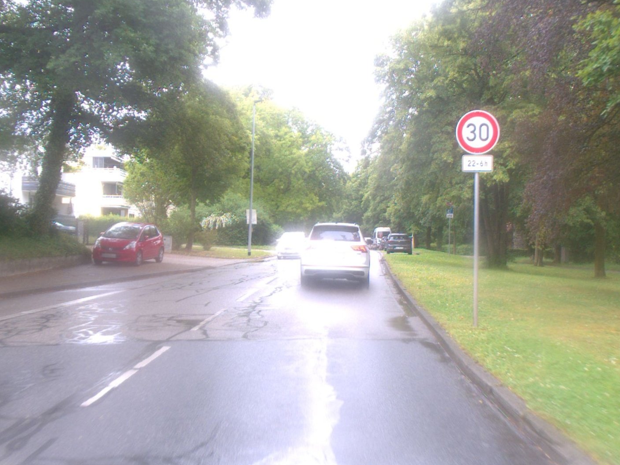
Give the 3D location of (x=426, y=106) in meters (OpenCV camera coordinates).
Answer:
(5.88, -6.11, 36.13)

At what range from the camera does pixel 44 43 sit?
1769 centimetres

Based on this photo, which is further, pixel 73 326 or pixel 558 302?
pixel 558 302

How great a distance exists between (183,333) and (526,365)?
467 cm

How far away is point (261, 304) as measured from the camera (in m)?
14.2

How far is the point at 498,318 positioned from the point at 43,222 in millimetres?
18943

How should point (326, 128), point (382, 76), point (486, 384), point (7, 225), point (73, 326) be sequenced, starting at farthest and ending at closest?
point (326, 128)
point (382, 76)
point (7, 225)
point (73, 326)
point (486, 384)

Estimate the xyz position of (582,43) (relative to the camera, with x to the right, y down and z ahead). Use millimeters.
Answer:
(5465, -3633, 14369)

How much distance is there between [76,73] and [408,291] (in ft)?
35.8

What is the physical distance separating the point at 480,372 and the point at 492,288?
9525mm

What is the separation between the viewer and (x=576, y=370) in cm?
680

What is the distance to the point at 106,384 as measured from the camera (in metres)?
6.78

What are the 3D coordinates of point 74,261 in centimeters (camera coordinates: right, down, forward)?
(-838, 100, 2526)

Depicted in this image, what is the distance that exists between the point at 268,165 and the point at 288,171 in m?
6.84

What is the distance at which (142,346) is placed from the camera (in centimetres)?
861

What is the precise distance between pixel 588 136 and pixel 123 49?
1137cm

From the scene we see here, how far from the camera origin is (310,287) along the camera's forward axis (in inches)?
702

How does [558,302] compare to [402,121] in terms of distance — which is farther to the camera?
[402,121]

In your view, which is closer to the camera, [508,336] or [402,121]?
[508,336]

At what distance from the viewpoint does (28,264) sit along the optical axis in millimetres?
21474

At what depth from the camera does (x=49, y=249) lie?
2303cm

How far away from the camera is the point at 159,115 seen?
2623 cm

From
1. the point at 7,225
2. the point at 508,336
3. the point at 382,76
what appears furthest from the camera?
the point at 382,76
